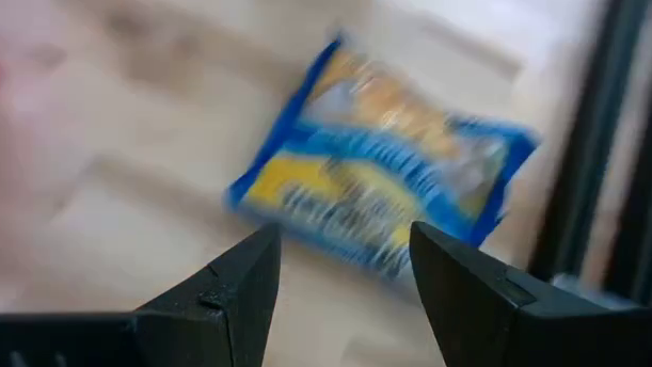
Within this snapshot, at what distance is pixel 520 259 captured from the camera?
22.7 centimetres

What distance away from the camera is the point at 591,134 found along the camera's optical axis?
22.9 centimetres

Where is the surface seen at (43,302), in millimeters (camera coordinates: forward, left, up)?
(198, 164, -69)

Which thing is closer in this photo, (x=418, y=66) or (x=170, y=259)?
(x=170, y=259)

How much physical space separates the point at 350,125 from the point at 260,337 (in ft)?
0.430

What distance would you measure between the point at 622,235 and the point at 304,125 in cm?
21.0

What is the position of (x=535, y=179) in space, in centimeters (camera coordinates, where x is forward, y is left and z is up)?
(23.5, -14.0, 0.3)

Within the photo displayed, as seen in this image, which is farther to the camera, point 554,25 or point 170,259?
point 554,25

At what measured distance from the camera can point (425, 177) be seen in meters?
0.193

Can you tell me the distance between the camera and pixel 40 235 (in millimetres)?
202

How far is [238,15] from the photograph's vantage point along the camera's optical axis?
0.757ft

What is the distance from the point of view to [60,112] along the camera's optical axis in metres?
0.211

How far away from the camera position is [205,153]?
0.217 m

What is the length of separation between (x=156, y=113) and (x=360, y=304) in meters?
0.174

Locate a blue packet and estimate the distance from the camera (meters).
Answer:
(383, 194), 0.191 meters

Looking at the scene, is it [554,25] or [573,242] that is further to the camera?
[554,25]

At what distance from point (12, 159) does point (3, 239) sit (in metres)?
0.048

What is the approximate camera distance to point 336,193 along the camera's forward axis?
19.2 cm
